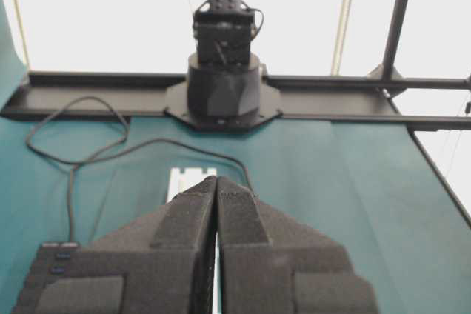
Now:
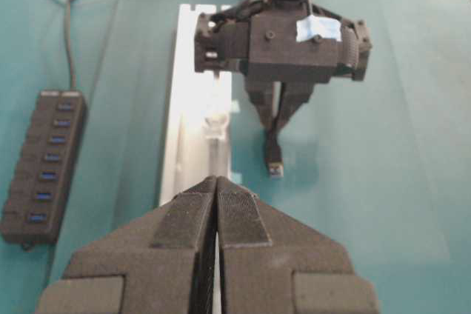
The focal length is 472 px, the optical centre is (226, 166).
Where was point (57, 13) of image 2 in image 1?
[62, 180]
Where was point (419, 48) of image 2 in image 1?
[384, 199]
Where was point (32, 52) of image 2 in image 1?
[37, 212]
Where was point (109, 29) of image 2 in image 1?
[108, 192]
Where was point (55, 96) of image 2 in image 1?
[54, 247]
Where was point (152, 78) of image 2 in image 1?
hidden
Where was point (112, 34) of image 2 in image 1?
[110, 195]
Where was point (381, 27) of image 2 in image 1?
[348, 183]
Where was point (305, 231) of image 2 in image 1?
on the gripper
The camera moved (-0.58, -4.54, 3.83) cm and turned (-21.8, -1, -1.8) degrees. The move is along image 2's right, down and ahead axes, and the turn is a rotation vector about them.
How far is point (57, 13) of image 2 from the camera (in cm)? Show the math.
In image 1: (62, 180)
Lens distortion: small
Corrected for the turn = (62, 180) rotated by (21.8, 1, 1.8) degrees = (63, -12)
Parallax in y = -12 - 13 = -25 px
Pixels from centre = -12 - 166 = -178 px
Depth = (focal length × move down - pixels from centre × move ahead) / parallax = (472 × (-4.54) - (-178) × 3.83) / (-25) = (-2142.88 - (-681.74)) / (-25) = -1461.14 / (-25) = 58.4 cm
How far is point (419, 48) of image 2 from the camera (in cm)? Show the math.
In image 1: (384, 199)
Lens distortion: small
Corrected for the turn = (384, 199) rotated by (21.8, 1, 1.8) degrees = (403, 20)
Parallax in y = 20 - 48 = -28 px
Pixels from centre = 20 - 166 = -146 px
Depth = (focal length × move down - pixels from centre × move ahead) / parallax = (472 × (-4.54) - (-146) × 3.83) / (-28) = (-2142.88 - (-559.18)) / (-28) = -1583.7 / (-28) = 56.6 cm
